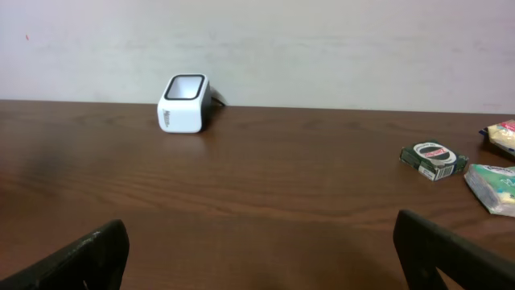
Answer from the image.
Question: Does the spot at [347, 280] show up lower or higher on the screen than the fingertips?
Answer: lower

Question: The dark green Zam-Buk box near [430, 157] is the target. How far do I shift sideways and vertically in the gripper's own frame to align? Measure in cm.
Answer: right by 26.0 cm; down by 10.8 cm

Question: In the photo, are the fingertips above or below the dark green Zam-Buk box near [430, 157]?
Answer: below

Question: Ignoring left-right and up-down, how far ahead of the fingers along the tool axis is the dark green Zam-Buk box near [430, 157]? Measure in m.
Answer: 0.274 m

